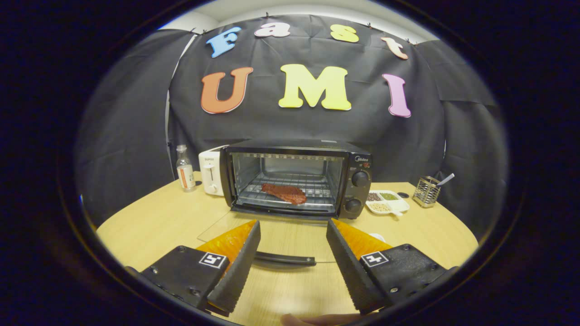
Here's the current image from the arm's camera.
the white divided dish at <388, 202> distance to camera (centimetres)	39.3
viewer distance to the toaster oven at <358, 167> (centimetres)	28.1
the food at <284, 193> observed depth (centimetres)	36.6
